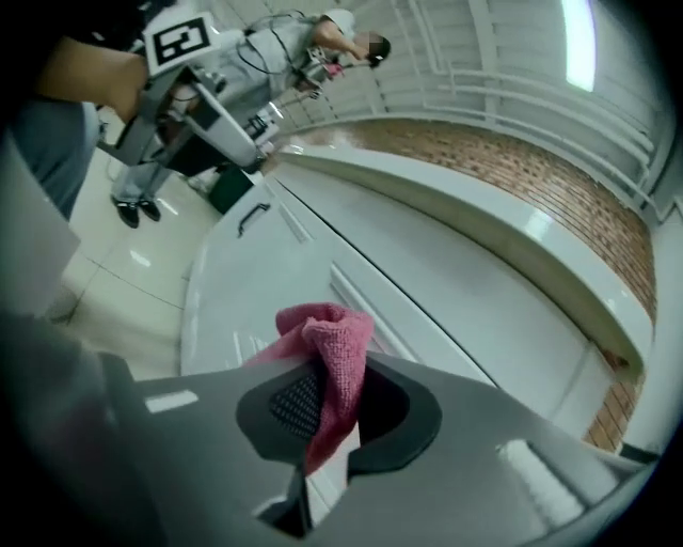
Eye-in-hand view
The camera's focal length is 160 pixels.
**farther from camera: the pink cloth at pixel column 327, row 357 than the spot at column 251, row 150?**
No

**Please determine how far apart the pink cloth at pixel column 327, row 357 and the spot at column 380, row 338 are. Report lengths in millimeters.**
82 millimeters

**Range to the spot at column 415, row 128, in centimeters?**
129.0 centimeters

